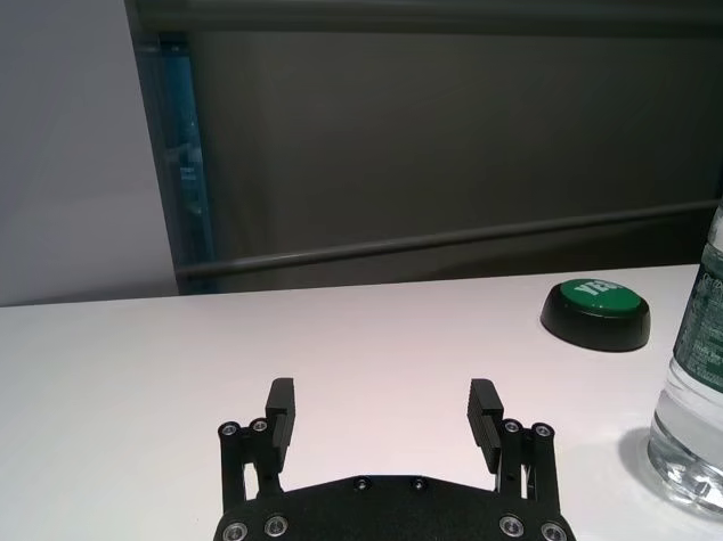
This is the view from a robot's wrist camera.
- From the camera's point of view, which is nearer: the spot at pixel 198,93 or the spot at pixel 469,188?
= spot at pixel 198,93
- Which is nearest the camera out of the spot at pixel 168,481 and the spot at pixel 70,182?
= spot at pixel 168,481
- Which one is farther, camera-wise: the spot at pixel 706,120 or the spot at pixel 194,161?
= spot at pixel 706,120
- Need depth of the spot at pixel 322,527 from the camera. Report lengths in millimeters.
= 96
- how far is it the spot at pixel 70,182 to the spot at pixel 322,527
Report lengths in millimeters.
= 471
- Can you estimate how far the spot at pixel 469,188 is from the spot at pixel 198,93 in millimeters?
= 560
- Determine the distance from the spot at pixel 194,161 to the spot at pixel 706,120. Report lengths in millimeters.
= 1129
